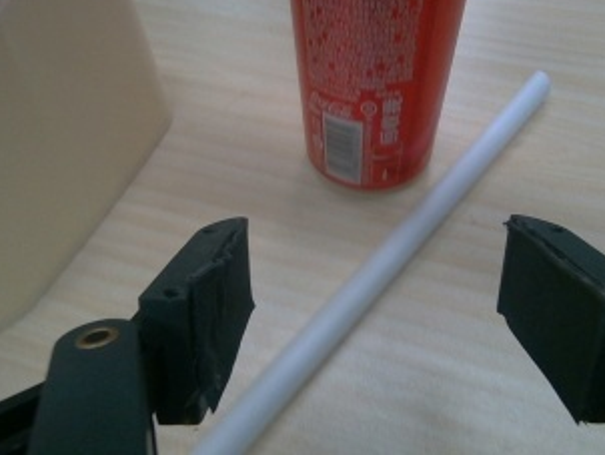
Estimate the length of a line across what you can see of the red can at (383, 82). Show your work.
True span: about 5.1 cm
Opposite edges: (301, 82), (447, 82)
Span in pixels = 447 - 301 = 146 px
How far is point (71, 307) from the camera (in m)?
0.161
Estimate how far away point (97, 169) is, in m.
0.170
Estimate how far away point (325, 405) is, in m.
0.140
